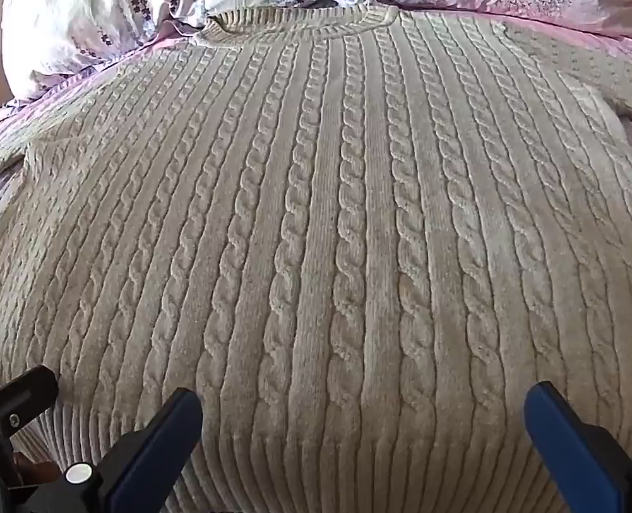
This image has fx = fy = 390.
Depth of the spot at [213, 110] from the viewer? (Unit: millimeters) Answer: 273 mm or so.
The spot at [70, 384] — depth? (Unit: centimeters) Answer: Close to 15.1 cm.
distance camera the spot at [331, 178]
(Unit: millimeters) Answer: 204 mm or so.
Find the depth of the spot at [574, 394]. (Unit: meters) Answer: That's 0.114 m.
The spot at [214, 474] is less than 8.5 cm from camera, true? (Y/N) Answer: N
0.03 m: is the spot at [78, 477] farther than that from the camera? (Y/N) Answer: Y
